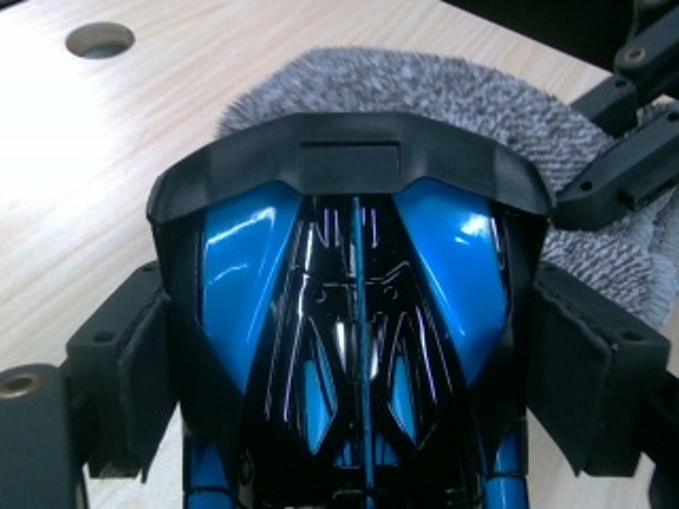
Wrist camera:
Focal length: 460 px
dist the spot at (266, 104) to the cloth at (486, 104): 0.062 meters
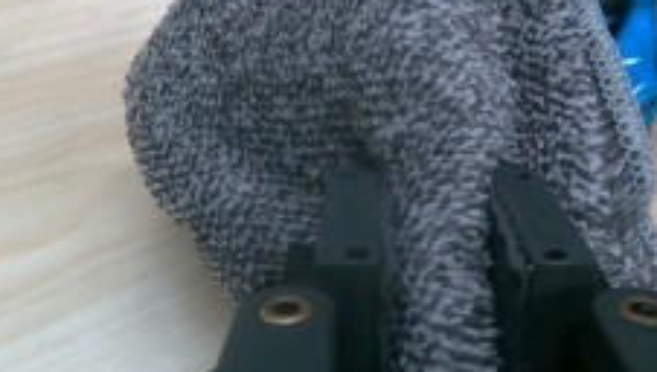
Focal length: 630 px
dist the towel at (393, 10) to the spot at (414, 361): 0.051 meters
